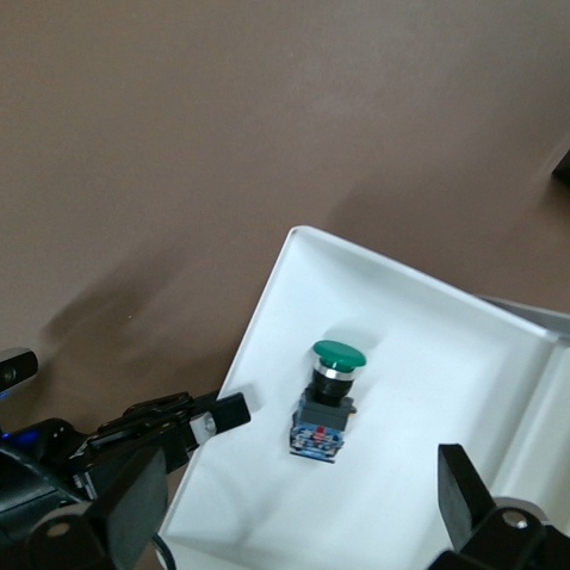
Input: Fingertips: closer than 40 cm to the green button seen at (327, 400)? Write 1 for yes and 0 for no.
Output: 1
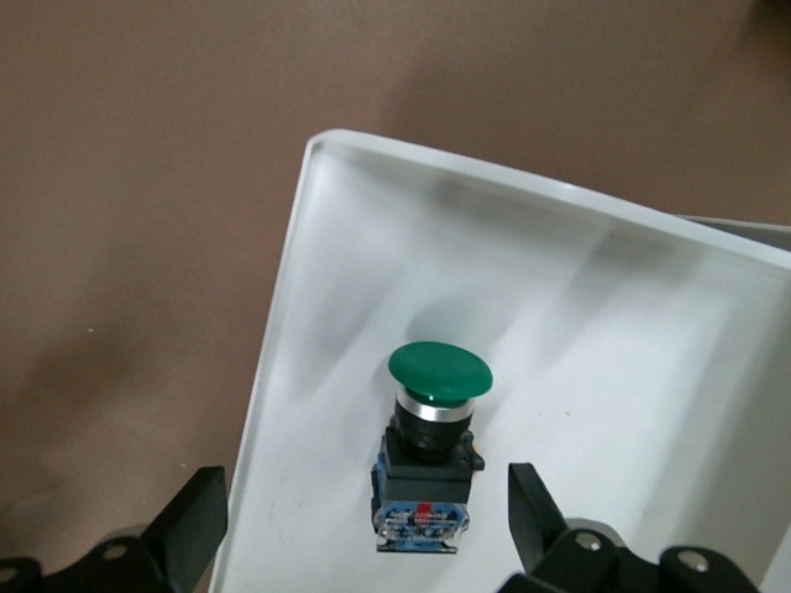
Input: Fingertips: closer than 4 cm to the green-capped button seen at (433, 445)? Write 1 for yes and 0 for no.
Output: 1
